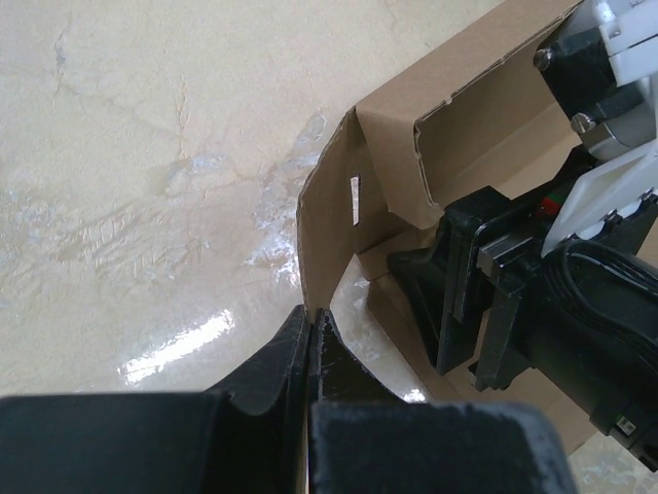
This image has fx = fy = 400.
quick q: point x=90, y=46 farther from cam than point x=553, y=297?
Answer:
yep
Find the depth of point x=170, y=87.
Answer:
28.2 centimeters
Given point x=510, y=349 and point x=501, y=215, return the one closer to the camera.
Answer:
point x=501, y=215
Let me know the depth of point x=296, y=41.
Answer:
29.2 centimeters
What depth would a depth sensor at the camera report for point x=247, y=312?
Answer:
25.8 centimeters
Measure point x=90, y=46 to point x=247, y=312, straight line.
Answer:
22.3 centimeters
